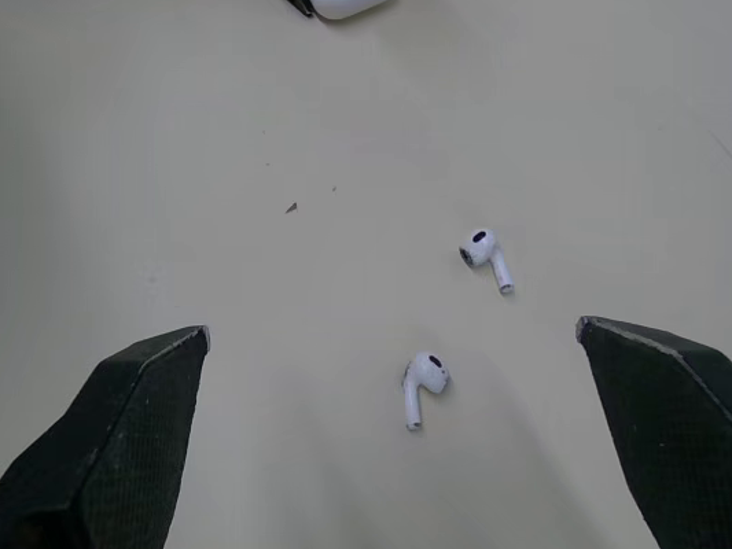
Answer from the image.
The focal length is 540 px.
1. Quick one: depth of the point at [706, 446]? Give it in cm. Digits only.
7
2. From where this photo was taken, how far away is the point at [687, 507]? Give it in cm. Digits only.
7
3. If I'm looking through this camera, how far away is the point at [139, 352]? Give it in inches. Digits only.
3
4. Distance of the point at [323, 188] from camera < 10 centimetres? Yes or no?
no
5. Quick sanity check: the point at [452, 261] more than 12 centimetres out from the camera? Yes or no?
yes
